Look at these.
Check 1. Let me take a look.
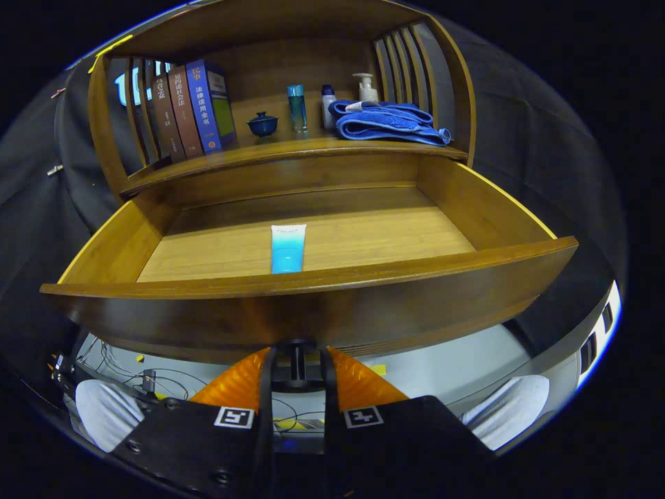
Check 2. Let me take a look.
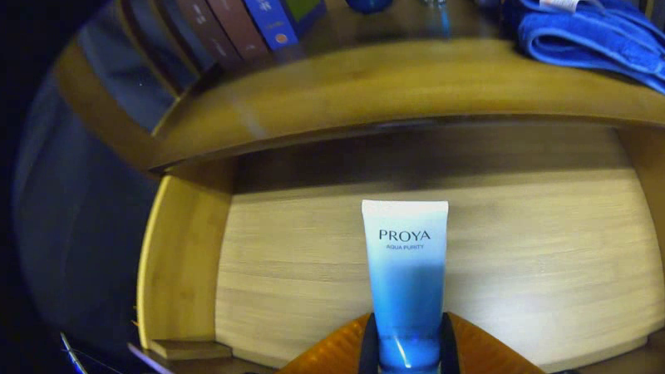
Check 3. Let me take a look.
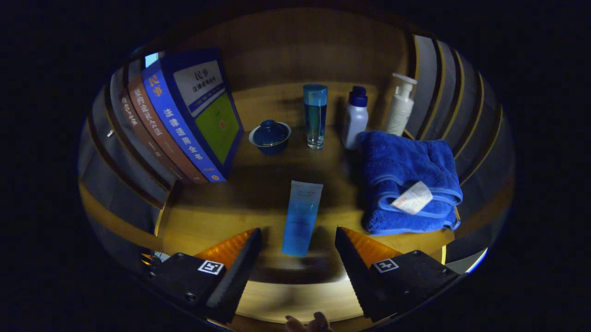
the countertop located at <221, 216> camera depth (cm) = 20.1
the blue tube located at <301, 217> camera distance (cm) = 18.8
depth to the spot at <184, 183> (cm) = 24.3
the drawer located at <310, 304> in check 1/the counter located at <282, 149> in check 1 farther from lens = counter
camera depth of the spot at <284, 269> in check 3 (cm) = 14.7
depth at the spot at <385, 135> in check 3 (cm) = 17.8
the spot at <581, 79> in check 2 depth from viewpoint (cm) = 11.9
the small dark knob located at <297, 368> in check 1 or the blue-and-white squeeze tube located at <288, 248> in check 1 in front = small dark knob
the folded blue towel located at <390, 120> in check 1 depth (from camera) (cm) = 27.1
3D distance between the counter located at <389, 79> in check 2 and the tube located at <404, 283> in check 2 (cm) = 15.1
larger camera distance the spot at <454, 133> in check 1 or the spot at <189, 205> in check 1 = spot at <189, 205> in check 1
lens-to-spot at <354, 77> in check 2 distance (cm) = 19.2
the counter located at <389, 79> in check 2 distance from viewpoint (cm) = 17.5
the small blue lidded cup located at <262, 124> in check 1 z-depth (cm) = 39.0
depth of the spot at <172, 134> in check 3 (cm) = 14.5
